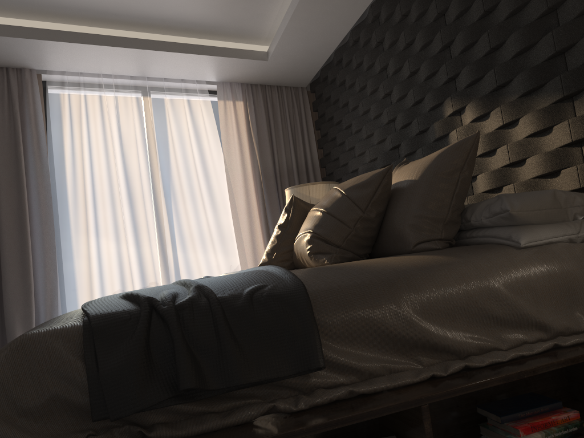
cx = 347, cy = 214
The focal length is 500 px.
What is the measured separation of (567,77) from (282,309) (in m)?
1.59

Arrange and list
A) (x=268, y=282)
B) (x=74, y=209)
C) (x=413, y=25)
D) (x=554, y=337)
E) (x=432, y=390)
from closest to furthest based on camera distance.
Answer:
1. (x=432, y=390)
2. (x=268, y=282)
3. (x=554, y=337)
4. (x=413, y=25)
5. (x=74, y=209)

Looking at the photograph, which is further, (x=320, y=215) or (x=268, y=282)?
(x=320, y=215)

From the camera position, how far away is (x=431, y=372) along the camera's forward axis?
55.7 inches

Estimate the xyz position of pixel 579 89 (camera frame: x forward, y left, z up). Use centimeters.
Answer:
(208, -97, 52)

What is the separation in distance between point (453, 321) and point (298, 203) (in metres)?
1.18

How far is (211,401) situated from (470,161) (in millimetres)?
1403

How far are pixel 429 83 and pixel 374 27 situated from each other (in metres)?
0.91

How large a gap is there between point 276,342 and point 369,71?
303 centimetres

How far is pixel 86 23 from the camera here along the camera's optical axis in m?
3.82

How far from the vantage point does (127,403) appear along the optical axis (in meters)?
1.14

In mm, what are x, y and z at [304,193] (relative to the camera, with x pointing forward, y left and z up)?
(3730, 315, 152)

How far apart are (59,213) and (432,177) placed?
10.8 ft

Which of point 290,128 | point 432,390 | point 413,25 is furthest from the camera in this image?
point 290,128

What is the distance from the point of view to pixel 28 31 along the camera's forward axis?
3.59 m

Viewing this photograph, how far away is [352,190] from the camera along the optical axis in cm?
221

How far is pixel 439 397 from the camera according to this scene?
1.30 m

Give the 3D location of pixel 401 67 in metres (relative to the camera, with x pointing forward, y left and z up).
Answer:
(3.47, -0.38, 1.01)

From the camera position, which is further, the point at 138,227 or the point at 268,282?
the point at 138,227

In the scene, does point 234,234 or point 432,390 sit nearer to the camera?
point 432,390

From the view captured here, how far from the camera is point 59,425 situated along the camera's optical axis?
114 cm

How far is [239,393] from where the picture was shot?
1.30 meters

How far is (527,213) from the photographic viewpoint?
186cm
